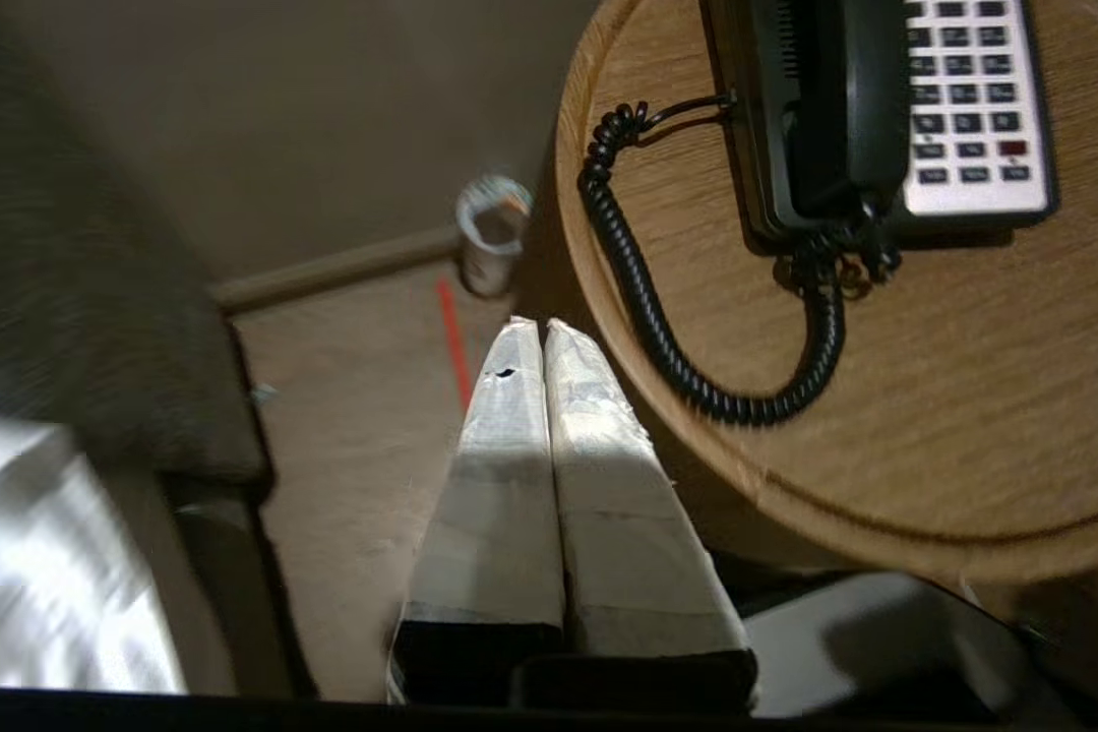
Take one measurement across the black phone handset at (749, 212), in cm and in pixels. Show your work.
Real size ≈ 14.1 cm
Edges: (588, 212), (887, 212)
Size in the image = 887 - 588 = 299 px
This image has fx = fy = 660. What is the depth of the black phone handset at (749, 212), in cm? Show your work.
Depth = focal length · real size / size in the image = 660 · 14.1 / 299 = 31.1 cm
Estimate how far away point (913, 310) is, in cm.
35.8
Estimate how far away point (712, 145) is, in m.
0.365
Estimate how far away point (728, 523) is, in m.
0.365
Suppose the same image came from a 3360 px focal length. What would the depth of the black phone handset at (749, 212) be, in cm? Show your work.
Depth = focal length · real size / size in the image = 3360 · 14.1 / 299 = 158.4 cm
